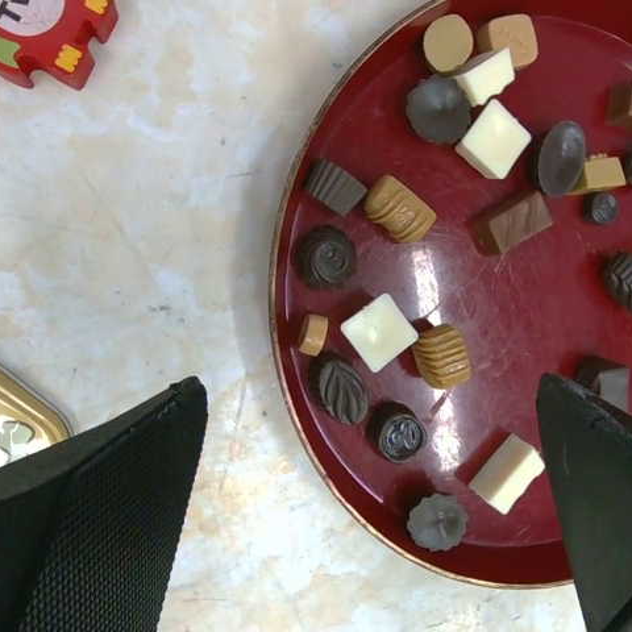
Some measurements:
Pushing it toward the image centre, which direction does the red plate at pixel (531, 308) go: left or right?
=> left
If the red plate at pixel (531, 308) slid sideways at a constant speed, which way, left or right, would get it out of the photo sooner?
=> right
